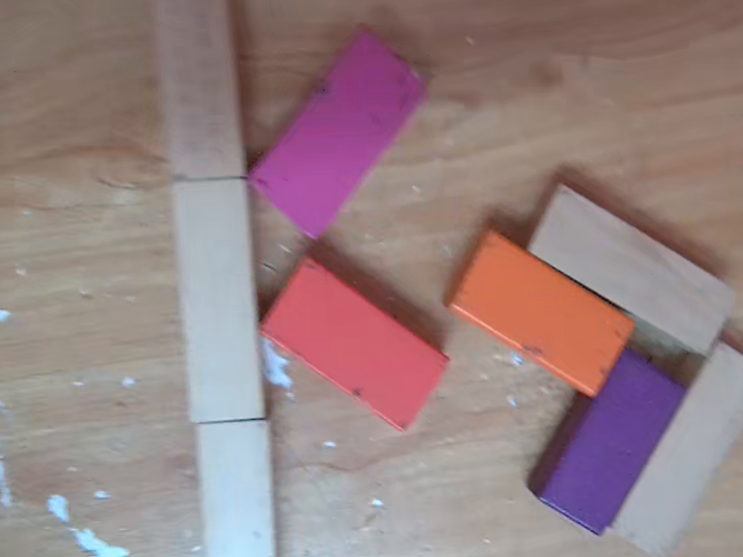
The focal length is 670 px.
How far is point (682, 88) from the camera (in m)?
0.24
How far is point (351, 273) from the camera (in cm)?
24.3
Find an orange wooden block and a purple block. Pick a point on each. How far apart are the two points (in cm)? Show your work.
Orange wooden block: pixel (516, 300), depth ≈ 23.4 cm
Purple block: pixel (356, 112), depth ≈ 22.2 cm
Difference in the image plane ≈ 7.9 cm
Depth difference = 23.4 − 22.2 = 1.2 cm
Straight-line distance = √(difference in the image plane² + depth difference²) = √(7.9² + 1.2²) = 8.0 cm
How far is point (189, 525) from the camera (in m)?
0.25
